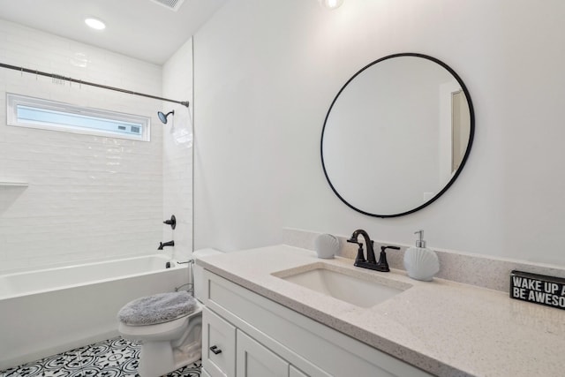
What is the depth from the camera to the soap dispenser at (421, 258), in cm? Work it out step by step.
Edge pixels: (421, 229), (421, 281)
Real size across the line of sight ~ 18.5 cm
Apparent size = 281 - 229 = 52 px
Focal length ~ 270 px
Depth = focal length * real size / apparent size = 270 * 18.5 / 52 = 96.1 cm
